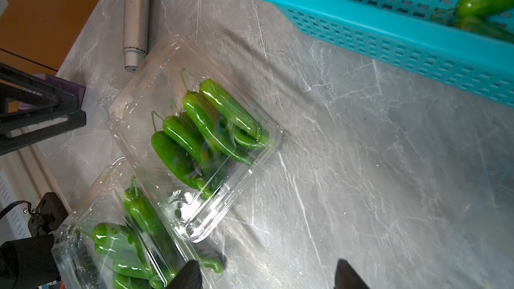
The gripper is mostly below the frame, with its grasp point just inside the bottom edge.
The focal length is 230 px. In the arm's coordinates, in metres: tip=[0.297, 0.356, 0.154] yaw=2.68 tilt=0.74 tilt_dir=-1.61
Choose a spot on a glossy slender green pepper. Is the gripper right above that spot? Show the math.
Glossy slender green pepper: pixel (204, 116)
Going straight down, the gripper lands at: (317, 227)
Gap right in the picture ≈ -0.103 m
Gap up in the picture ≈ 0.103 m
Picture right, in the arm's axes = (cos(yaw), sin(yaw)) = (cos(2.68), sin(2.68)) = (-0.895, 0.445)
Picture up, in the arm's axes = (-sin(yaw), cos(yaw)) = (-0.445, -0.895)
Move = gap right * picture right + gap up * picture up = -0.103 * (-0.895, 0.445) + 0.103 * (-0.445, -0.895) = (0.046, -0.138) m
Target = tip + move = (0.297, 0.356) + (0.046, -0.138) = (0.343, 0.218) m
Distance to move = sqrt(0.046^2 + (-0.138)^2) = 0.145 m
Lined up (within 0.02 m)? 0.145 >= 0.02, so no
